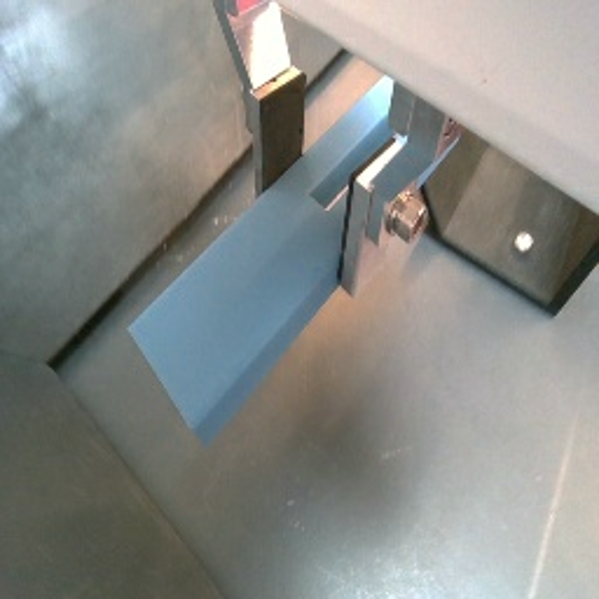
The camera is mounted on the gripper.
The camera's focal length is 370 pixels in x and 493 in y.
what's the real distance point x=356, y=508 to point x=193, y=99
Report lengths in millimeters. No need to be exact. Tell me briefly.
Roughly 225 mm.

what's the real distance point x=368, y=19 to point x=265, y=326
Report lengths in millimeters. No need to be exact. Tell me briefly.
Roughly 76 mm.

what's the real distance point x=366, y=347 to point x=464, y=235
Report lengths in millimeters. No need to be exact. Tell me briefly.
Roughly 94 mm.

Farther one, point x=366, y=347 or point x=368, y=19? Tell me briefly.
I think point x=366, y=347.

